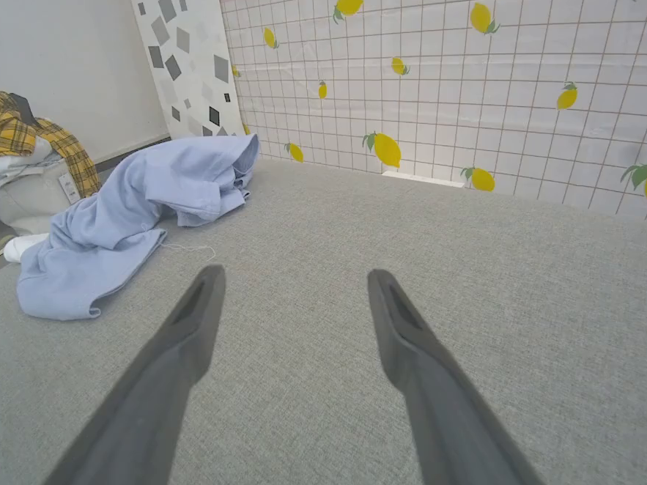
> need distance the surface at (x=82, y=258) to the surface at (x=80, y=385)
Answer in mm.
Approximately 164 mm
> need distance the surface at (x=528, y=346) to the surface at (x=335, y=161)
Answer in mm.
Approximately 961 mm
> need distance the surface at (x=1, y=365) to the surface at (x=9, y=461)
Answer in mm.
Approximately 97 mm
> How far into the scene is the surface at (x=9, y=461), counting from the camera, in mm?
Approximately 206 mm
